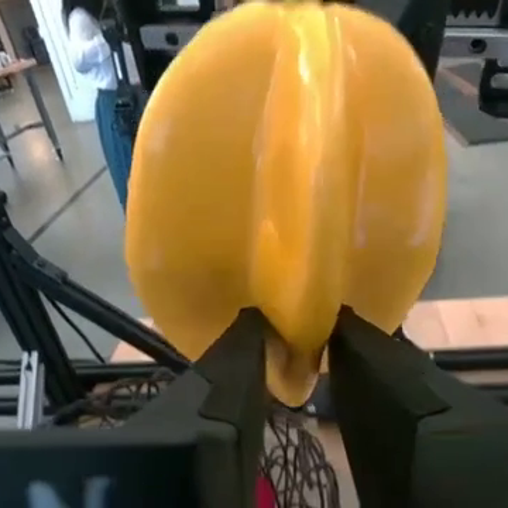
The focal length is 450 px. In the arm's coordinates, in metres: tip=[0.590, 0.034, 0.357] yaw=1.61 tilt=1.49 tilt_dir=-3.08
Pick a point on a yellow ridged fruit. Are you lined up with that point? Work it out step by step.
Yellow ridged fruit: at (285, 209)
Going straight down, the gripper lands at: (300, 329)
Gap right in the image ≈ 0.001 m
Gap up in the image ≈ -0.006 m, after correcting for the viewing angle (in raw pixels, the point is above the landing spot)
Image right, in the arm's axes = (cos(yaw), sin(yaw)) = (cos(1.61), sin(1.61)) = (-0.039, 0.999)
Image up, in the arm's axes = (-sin(yaw), cos(yaw)) = (-0.999, -0.039)
Move = gap right × image right + gap up × image up = 0.001 × (-0.039, 0.999) + (-0.006) × (-0.999, -0.039) = (0.006, 0.001) m
New position = tip + move = (0.590, 0.034) + (0.006, 0.001) = (0.596, 0.035) m
Length of the move = √(0.006² + 0.001²) = 0.006 m
Lined up (within 0.02 m)? 0.006 < 0.02, so yes
